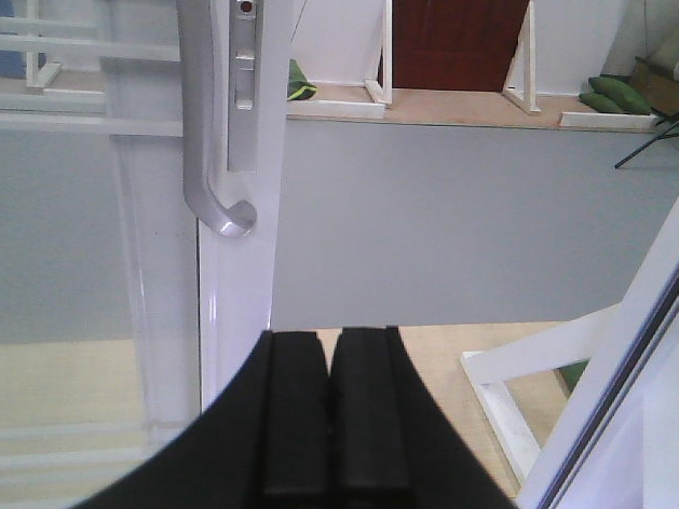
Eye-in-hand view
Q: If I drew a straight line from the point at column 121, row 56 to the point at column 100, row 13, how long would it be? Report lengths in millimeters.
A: approx. 34 mm
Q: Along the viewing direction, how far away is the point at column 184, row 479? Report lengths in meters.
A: approx. 0.070 m
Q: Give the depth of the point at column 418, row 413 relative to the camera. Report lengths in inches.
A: approx. 3.4 in
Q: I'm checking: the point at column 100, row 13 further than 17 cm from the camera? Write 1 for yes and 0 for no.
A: 1
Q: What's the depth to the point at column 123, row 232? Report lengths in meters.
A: approx. 0.530 m
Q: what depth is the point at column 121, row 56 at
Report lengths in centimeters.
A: approx. 43.0 cm
